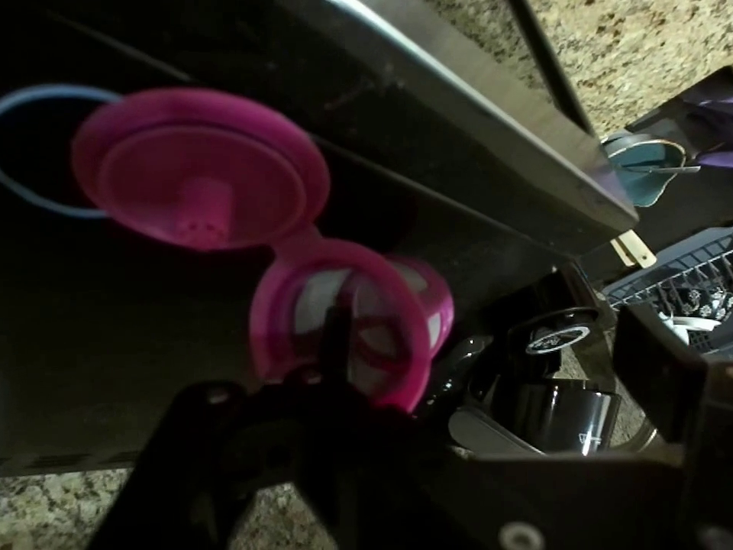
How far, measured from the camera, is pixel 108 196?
11.4 centimetres

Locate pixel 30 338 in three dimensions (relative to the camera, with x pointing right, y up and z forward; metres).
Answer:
(-0.102, -0.019, 0.173)

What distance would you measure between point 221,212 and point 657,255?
1097mm

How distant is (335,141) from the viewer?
129 mm

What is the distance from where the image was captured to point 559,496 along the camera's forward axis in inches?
3.41

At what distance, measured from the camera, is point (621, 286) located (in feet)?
3.625

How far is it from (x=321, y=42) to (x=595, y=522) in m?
0.094

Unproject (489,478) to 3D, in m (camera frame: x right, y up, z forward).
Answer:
(0.018, -0.030, 0.081)

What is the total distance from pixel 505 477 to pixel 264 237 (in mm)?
75

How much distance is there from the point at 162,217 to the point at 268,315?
3.8cm

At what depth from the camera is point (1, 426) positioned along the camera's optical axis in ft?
0.763

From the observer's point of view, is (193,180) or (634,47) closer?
(193,180)

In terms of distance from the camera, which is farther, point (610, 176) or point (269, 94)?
point (610, 176)

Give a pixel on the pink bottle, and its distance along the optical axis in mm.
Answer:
(390, 278), 138 mm

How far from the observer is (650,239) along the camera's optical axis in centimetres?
105.2

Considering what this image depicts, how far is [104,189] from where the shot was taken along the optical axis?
0.369 feet

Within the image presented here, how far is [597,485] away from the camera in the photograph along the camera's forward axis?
0.291ft

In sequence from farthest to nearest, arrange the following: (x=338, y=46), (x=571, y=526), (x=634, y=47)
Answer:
(x=634, y=47), (x=338, y=46), (x=571, y=526)
